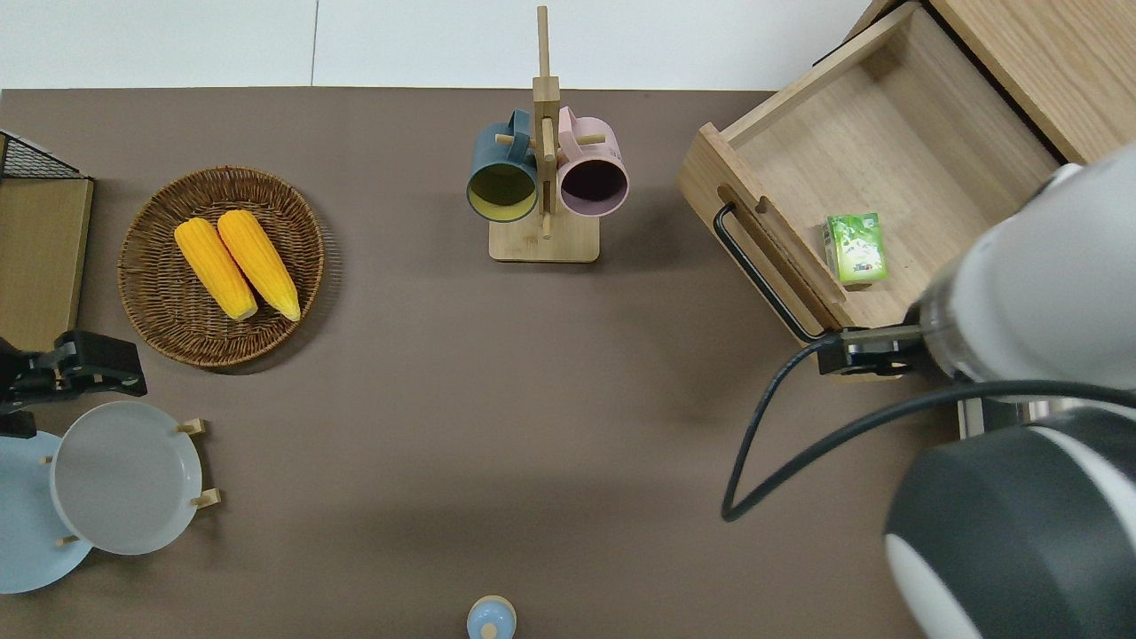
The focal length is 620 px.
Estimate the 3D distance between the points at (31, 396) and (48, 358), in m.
0.032
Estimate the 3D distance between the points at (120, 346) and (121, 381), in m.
0.031
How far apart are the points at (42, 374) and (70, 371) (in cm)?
3.7
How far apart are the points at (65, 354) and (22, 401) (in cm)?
4.5
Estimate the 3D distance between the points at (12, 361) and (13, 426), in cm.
12.7
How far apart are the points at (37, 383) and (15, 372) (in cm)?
2.7
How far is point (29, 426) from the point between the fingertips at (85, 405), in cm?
4.3
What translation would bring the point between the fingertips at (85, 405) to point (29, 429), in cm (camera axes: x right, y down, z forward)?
-3.7, 1.8, -1.1
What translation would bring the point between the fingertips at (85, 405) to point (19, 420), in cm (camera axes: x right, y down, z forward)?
-4.0, 1.0, -1.8
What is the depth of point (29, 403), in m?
0.436
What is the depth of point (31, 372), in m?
0.420
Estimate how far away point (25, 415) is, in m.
0.508
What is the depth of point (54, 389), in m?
0.445
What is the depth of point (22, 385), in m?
0.425
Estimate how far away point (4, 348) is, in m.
0.406
